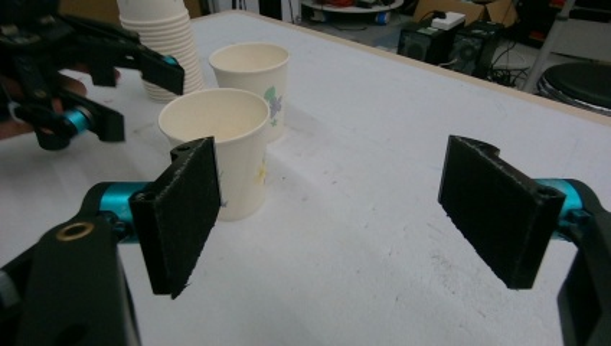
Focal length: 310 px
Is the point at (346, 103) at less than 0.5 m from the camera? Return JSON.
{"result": true}
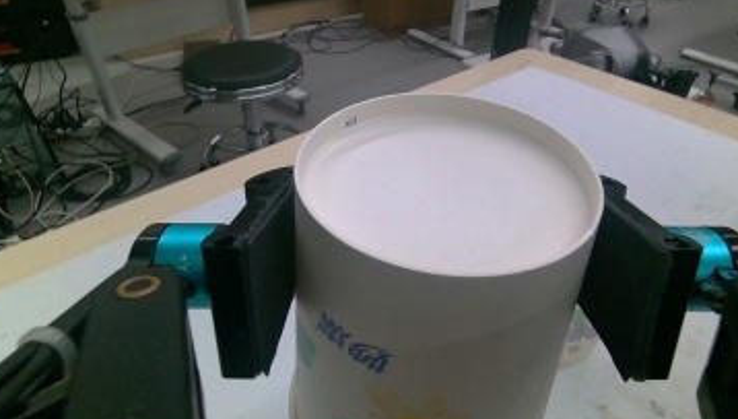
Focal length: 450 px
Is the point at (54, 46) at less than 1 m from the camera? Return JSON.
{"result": false}
